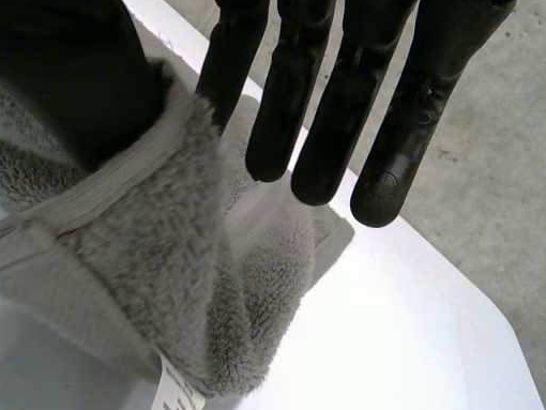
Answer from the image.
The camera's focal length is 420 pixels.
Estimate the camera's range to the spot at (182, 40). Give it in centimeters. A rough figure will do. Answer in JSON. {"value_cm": 60}
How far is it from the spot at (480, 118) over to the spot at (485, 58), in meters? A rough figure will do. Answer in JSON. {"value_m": 0.08}
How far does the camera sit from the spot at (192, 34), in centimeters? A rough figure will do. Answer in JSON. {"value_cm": 64}
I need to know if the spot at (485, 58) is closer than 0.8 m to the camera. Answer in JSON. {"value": true}
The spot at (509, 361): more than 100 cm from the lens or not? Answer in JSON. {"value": false}
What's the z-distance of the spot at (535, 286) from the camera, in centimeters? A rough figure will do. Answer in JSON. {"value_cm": 62}
